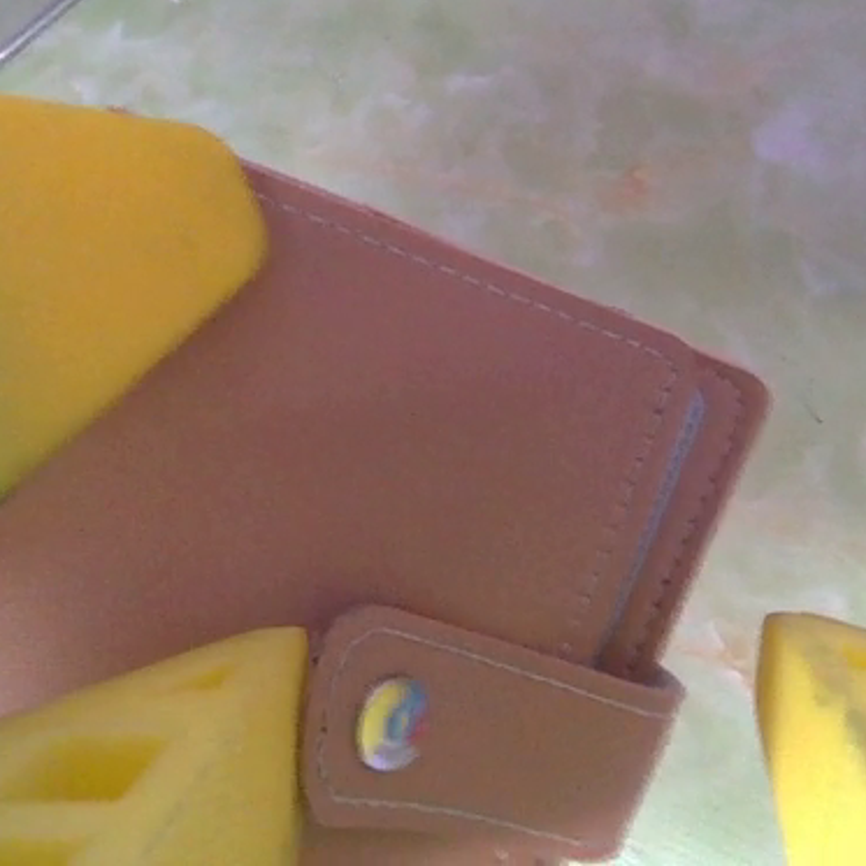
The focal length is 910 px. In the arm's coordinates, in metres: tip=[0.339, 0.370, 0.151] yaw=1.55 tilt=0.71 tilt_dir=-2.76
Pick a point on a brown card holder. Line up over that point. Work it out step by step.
Brown card holder: pixel (400, 472)
Going straight down, the gripper lands at: (559, 652)
Error right in the picture ≈ -0.012 m
Error up in the picture ≈ 0.020 m
Picture right, in the arm's axes = (cos(yaw), sin(yaw)) = (cos(1.55), sin(1.55)) = (0.021, 1.000)
Picture up, in the arm's axes = (-sin(yaw), cos(yaw)) = (-1.000, 0.021)
Move = error right * picture right + error up * picture up = -0.012 * (0.021, 1.000) + 0.020 * (-1.000, 0.021) = (-0.020, -0.012) m
Goal = tip + move = (0.339, 0.370) + (-0.020, -0.012) = (0.319, 0.358) m
Length of the move = sqrt((-0.020)^2 + (-0.012)^2) = 0.023 m
Lined up before the move (within 0.02 m)? 0.023 >= 0.02, so no
